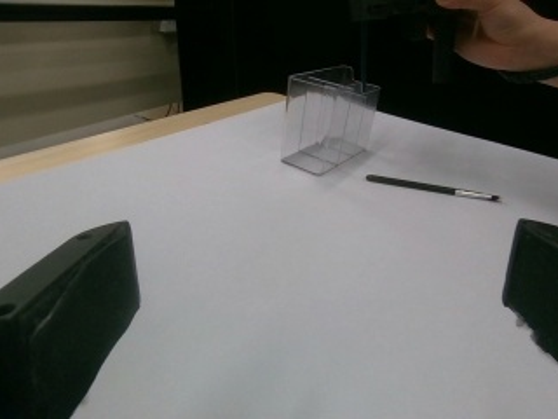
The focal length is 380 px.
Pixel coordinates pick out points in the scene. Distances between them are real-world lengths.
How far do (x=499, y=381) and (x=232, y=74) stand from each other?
143.7 cm

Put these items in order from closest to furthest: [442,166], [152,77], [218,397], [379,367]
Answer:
1. [218,397]
2. [379,367]
3. [442,166]
4. [152,77]

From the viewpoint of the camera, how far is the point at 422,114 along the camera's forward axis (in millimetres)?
1027

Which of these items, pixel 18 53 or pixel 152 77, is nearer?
pixel 18 53

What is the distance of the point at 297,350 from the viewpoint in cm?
22.9

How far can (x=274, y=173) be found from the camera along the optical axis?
17.07 inches

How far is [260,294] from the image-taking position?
267mm

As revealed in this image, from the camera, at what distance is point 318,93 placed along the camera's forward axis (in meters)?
0.396

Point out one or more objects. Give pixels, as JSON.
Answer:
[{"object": "clear plastic box", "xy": [330, 119]}]

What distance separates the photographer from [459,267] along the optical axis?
0.316 metres

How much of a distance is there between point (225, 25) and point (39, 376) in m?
1.477

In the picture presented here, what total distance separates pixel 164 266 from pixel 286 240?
0.337 ft

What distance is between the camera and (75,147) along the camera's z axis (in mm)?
490

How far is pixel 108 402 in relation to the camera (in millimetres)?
190

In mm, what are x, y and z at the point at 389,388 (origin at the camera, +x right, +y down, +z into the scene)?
(63, 101, 212)

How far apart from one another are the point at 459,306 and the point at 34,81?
61.25 inches

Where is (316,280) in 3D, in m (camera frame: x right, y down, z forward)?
(0.028, 0.053, 0.286)

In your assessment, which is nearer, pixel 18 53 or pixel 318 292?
pixel 318 292
